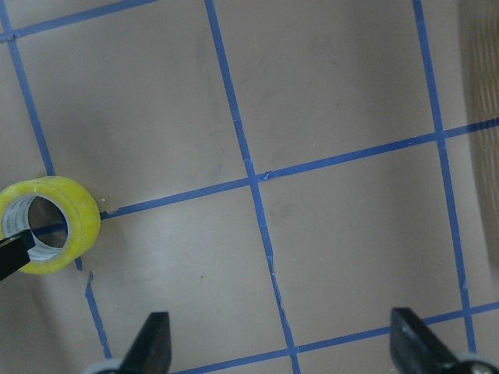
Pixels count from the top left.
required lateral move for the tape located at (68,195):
left
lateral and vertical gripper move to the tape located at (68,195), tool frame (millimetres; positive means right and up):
[-224, 25]
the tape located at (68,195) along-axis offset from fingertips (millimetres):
260
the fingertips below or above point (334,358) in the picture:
above
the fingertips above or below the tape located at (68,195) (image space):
below
